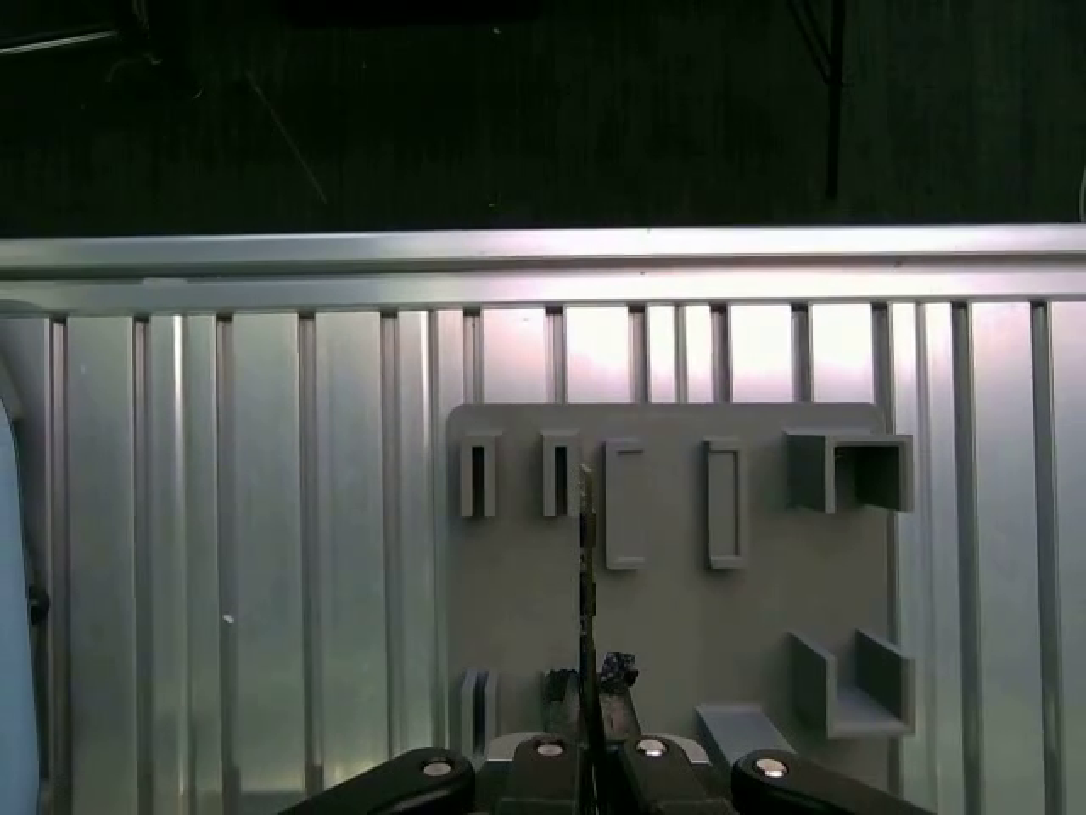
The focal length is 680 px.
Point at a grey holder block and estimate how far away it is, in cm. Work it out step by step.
Position in the image: (869, 708)
Opposite edges: (791, 685), (913, 682)
Size in pixels = sqrt((913 - 791)^2 + (685 - 682)^2) = 122 px
Actual size: about 5.2 cm
Distance from the camera = focal length * actual size / size in pixels = 680 * 5.2 / 122 = 29.0 cm
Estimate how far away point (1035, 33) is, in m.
1.16
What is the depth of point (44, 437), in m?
0.31
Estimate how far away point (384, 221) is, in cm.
112.8
